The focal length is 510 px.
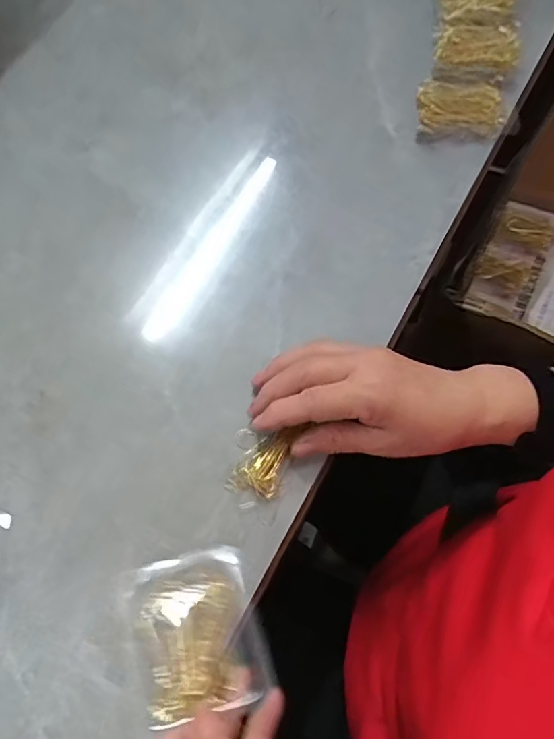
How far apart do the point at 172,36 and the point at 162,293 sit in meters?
0.29

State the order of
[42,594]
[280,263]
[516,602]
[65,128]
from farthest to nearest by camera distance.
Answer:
1. [65,128]
2. [280,263]
3. [42,594]
4. [516,602]

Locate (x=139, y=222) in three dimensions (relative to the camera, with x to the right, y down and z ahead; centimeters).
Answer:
(-11.2, -11.7, 42.7)

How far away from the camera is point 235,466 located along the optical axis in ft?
1.12

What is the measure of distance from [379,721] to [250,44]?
594 mm

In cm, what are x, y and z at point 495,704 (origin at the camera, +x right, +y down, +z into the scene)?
(9.6, 14.7, 21.5)

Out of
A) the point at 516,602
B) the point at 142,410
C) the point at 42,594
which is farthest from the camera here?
the point at 142,410

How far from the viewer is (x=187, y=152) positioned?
1.533 ft

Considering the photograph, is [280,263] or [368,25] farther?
[368,25]

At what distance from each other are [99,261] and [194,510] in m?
0.21

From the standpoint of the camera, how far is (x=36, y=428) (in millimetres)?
355

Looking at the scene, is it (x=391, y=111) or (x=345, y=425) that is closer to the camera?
(x=345, y=425)

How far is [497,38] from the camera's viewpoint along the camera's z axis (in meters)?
0.50

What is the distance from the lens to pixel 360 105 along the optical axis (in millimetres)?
499

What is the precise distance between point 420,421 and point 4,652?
29.3 centimetres

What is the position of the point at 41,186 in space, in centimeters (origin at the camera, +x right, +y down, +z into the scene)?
(-19.5, -14.9, 43.6)

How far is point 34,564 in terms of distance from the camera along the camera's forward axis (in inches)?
12.46

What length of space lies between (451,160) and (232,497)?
0.35 m

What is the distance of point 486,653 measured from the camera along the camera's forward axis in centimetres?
23.8

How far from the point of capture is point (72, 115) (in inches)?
18.78

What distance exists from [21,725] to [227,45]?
0.57 metres

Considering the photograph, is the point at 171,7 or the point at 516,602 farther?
the point at 171,7

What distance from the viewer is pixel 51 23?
1.738ft
